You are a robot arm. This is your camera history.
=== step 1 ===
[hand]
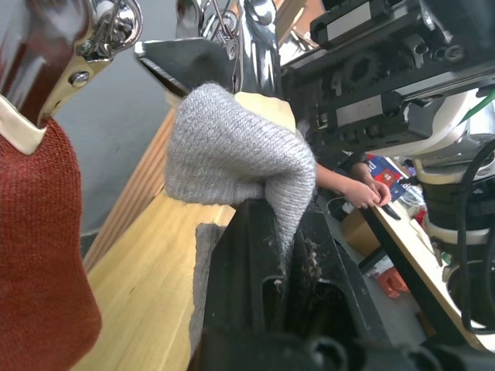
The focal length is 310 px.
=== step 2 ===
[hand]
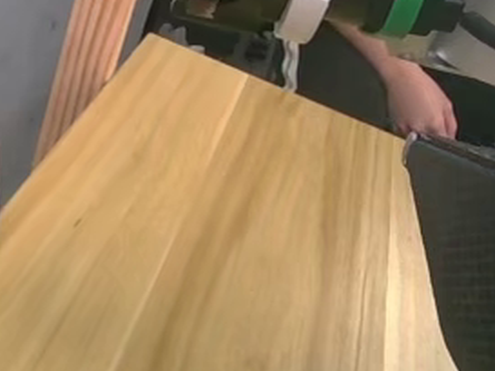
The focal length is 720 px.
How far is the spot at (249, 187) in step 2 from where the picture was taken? Estimated at 58.1 centimeters.
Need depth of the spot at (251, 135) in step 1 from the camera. Its depth is about 7.0 centimeters.
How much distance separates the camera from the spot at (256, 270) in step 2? I'd say 51.5 centimeters.
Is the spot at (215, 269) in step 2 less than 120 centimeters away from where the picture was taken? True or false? true
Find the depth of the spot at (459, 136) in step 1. 19.8 centimeters or so.
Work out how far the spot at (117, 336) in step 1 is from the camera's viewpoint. Roughly 28.0 centimeters.
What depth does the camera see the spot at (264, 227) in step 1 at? Looks like 7.0 centimeters.
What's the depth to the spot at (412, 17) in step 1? I'd estimate 10.1 centimeters.
